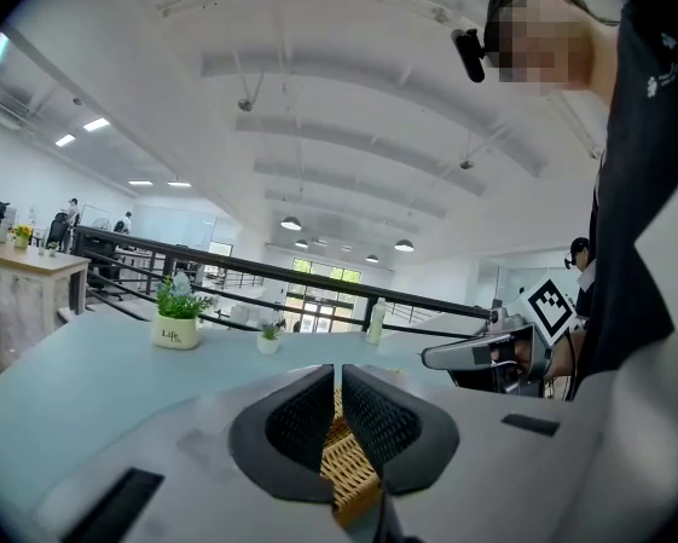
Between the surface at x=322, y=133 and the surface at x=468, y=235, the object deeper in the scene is the surface at x=468, y=235.
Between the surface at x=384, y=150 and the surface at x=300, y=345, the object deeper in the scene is the surface at x=384, y=150.
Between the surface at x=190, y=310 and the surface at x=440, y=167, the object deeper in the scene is the surface at x=440, y=167.
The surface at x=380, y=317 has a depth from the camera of eighty-two centimetres.
